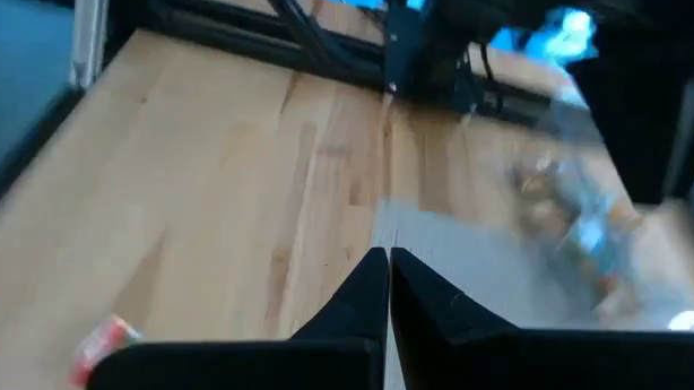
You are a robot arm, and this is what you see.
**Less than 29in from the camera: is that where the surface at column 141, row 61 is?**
yep

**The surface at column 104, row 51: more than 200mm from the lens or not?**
yep

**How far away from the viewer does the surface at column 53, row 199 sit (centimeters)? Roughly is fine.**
around 30cm

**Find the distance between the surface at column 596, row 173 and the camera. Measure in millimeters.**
around 490mm

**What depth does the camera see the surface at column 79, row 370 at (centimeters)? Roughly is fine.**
around 23cm

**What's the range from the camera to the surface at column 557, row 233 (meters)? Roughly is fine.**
around 0.39m

